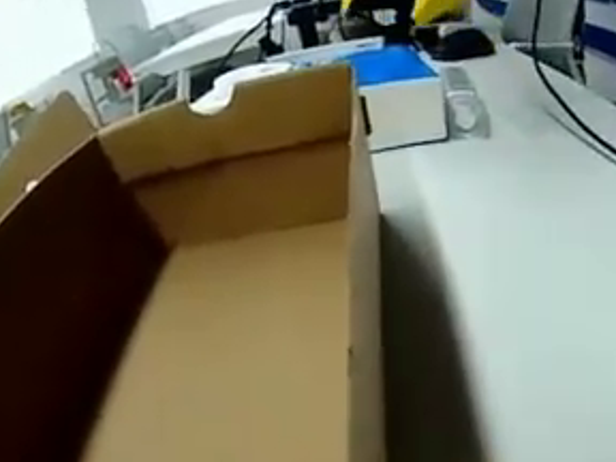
Looking at this photo, what's the depth of the spot at (223, 458)?

0.153 m

Looking at this photo, what's the depth of the spot at (69, 266)?

0.219 m

Looking at this photo, what's the depth of the spot at (512, 388)?

0.147 m

Looking at this photo, what's the depth of the spot at (197, 330)?

0.220 m

Looking at this photo, what's the depth of the spot at (345, 97)?

0.233 m

